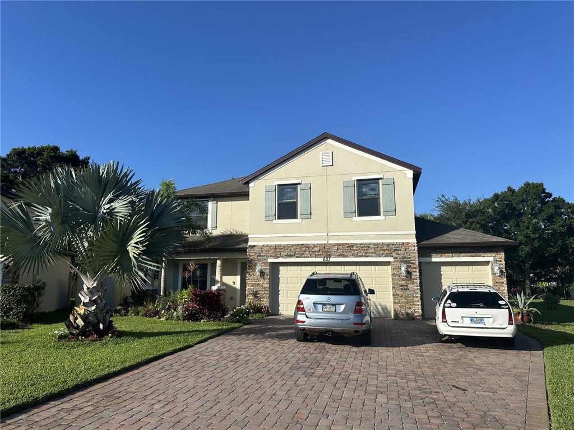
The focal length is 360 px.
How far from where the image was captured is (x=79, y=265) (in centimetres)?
1090

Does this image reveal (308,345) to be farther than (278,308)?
No

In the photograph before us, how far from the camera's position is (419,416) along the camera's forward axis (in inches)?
187

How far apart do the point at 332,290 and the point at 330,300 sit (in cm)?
50

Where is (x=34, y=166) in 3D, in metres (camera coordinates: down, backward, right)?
(-4.29, -31.62, -22.35)

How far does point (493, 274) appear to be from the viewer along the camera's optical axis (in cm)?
1411

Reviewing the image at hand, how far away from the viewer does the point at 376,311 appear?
1471 cm

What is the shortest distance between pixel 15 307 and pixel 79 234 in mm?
5559

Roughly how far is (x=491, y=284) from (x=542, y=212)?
3200 cm

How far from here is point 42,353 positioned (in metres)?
7.93

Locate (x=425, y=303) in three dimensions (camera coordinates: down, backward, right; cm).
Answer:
(363, -1459, 564)

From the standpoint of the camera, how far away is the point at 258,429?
4.30 meters

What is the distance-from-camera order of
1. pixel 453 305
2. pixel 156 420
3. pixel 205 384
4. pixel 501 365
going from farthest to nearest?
1. pixel 453 305
2. pixel 501 365
3. pixel 205 384
4. pixel 156 420

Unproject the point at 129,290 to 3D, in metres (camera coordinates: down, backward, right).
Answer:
(3.93, -18.48, -8.16)

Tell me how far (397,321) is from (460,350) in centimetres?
502

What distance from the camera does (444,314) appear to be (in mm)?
8914

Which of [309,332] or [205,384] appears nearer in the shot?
[205,384]

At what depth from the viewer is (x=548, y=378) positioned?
20.8 feet

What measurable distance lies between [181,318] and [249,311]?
279 centimetres

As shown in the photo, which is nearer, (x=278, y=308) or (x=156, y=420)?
(x=156, y=420)

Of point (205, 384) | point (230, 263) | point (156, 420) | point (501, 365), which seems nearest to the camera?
point (156, 420)

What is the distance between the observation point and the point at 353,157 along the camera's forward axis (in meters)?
15.9

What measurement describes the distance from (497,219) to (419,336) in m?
36.6
